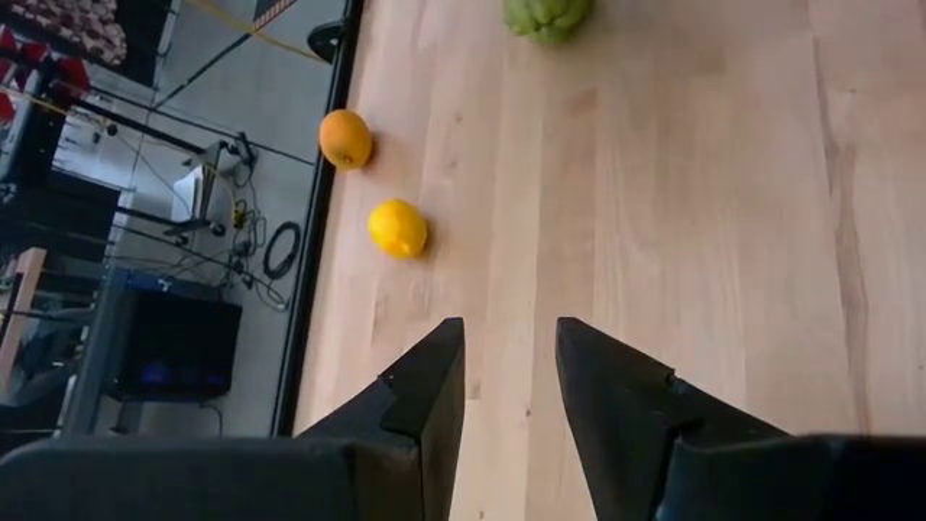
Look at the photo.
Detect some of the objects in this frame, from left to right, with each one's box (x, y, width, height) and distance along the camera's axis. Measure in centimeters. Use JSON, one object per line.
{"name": "orange fruit", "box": [318, 109, 55, 60], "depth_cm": 51.8}
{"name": "yellow lemon", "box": [368, 200, 59, 58], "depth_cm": 42.6}

